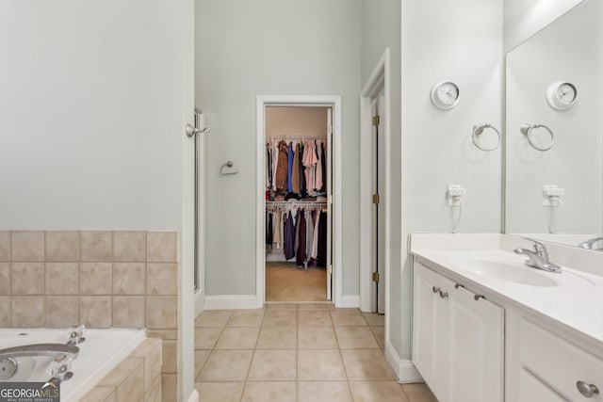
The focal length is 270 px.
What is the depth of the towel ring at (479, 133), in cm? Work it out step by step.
Edges: (471, 137), (501, 137)
Real size ≈ 17.9 cm
Size in pixels = 501 - 471 = 30 px
Depth = focal length × real size / size in pixels = 270 × 17.9 / 30 = 161.1 cm
